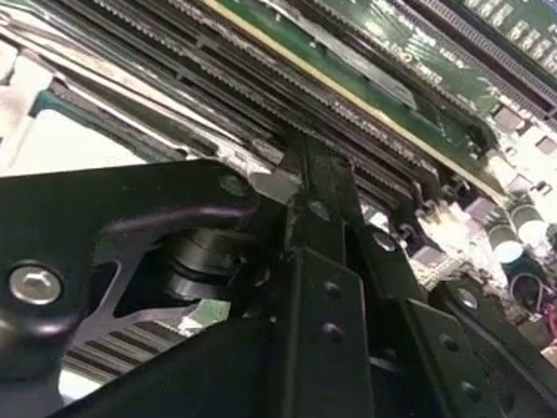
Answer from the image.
- Point [350, 142] or point [514, 322]: which one is farther away from the camera?
- It's point [514, 322].
- Which is closer to where the photo was taken from, point [46, 318] or point [488, 110]?
- Point [46, 318] is closer to the camera.
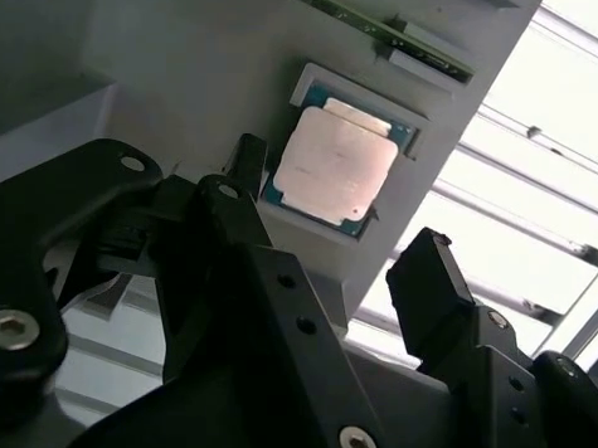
- Point [525, 344] or point [290, 23]: which one is farther away from the camera?
- It's point [525, 344].
- Which is closer to where the photo was taken from, point [513, 123] or point [79, 92]?
- Point [79, 92] is closer to the camera.
